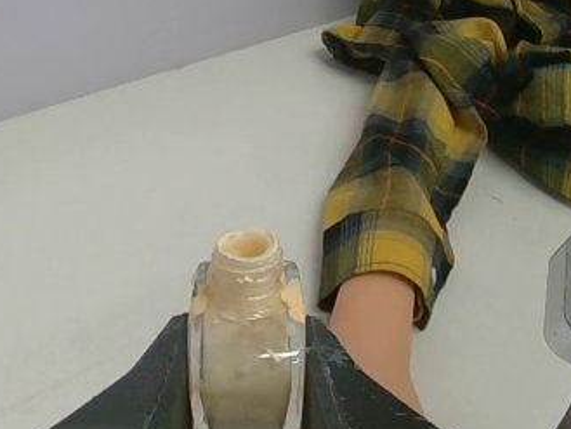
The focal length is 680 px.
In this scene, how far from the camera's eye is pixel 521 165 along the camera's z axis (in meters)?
0.565

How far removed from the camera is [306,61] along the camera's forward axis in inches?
26.38

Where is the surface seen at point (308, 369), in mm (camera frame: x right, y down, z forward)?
(4, 26, 115)

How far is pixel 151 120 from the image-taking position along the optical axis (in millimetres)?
569

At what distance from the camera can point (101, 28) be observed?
56.4cm

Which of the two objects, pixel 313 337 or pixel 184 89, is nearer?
pixel 313 337

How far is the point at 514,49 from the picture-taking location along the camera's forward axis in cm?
55.8

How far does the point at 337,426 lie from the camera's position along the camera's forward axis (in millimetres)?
88

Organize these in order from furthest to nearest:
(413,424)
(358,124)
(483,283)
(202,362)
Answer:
(358,124), (483,283), (202,362), (413,424)

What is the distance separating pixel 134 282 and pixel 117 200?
0.082m

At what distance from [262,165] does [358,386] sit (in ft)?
1.442

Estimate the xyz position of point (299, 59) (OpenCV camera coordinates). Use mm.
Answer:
(13, -149, 669)

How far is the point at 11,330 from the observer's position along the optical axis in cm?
39.4

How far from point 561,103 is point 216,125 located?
269 mm

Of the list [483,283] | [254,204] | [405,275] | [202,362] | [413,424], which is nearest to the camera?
[413,424]

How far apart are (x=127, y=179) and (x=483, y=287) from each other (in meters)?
0.267

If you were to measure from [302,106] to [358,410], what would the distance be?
528 millimetres

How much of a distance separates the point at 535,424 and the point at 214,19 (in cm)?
44.1

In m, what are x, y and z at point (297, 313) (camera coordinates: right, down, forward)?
(0.002, 0.017, 0.118)

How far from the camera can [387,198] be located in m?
0.450

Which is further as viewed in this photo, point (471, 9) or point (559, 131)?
point (471, 9)

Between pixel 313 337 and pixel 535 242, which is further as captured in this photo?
pixel 535 242

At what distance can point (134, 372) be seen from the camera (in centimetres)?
11.0
